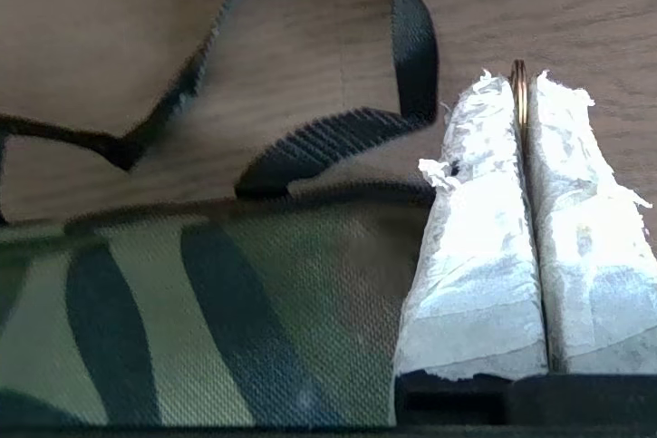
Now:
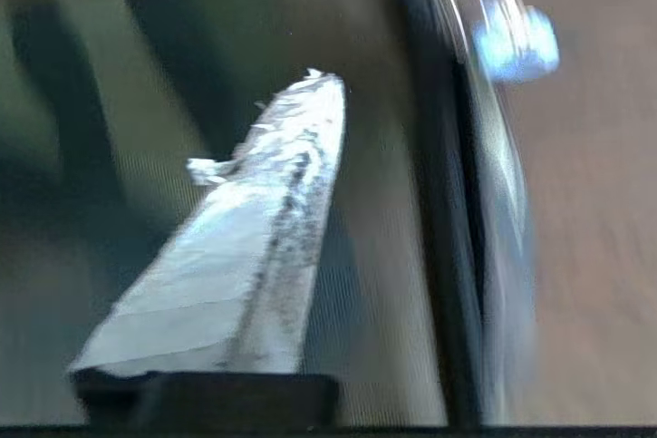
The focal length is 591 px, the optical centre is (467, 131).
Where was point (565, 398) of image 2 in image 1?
out of view
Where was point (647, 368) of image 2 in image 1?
out of view
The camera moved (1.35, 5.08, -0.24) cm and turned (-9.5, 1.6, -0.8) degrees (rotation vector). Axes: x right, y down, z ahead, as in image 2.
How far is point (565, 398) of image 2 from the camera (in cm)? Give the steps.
Same point in image 1: out of view, so can't triangulate
Estimated depth ~ 32.3 cm
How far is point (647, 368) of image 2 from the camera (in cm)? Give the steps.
Same point in image 1: out of view, so can't triangulate
Estimated depth ~ 31.6 cm
